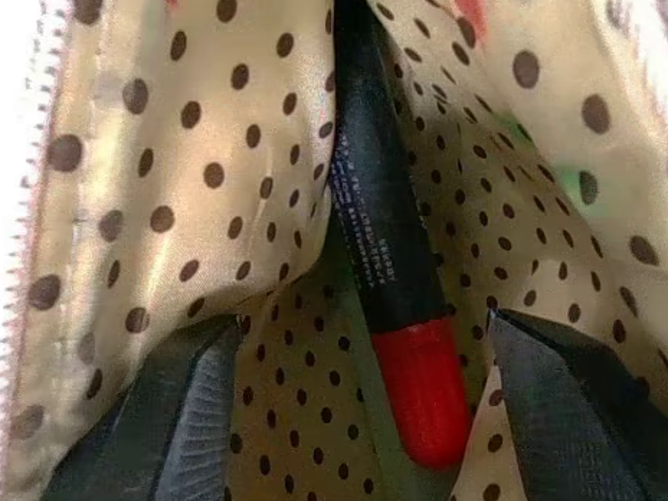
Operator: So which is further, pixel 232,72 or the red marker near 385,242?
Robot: red marker near 385,242
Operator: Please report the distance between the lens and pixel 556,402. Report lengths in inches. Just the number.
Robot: 3.0
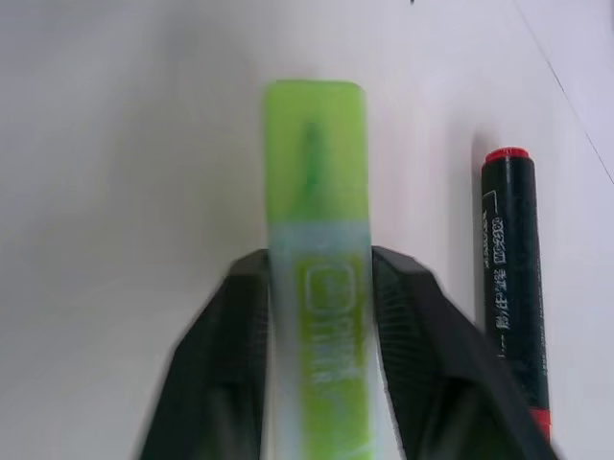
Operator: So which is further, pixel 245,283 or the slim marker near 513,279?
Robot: slim marker near 513,279
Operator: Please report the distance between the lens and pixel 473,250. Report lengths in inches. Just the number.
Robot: 6.1
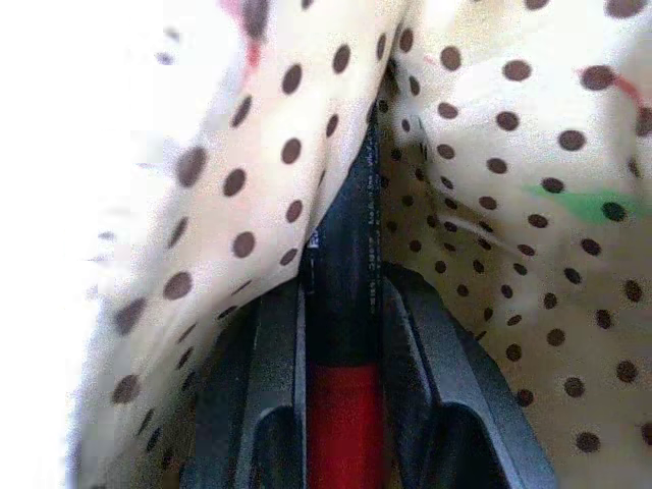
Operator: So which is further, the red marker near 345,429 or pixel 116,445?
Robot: red marker near 345,429
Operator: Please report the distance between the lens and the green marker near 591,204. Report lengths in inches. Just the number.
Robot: 2.9
